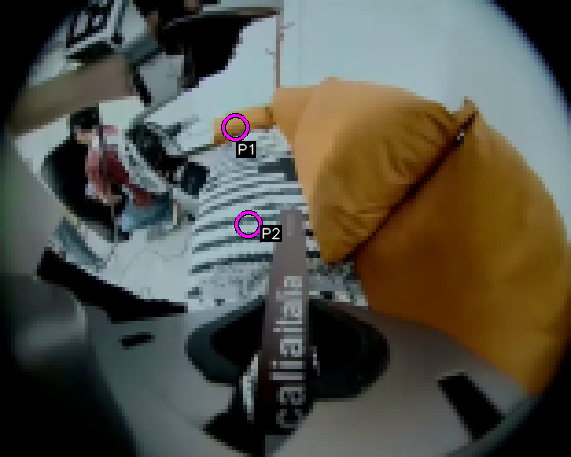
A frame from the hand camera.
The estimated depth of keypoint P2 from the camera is 368 millimeters.
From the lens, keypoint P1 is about 635 millimeters away.
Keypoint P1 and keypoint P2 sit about 654 millimeters from each other.
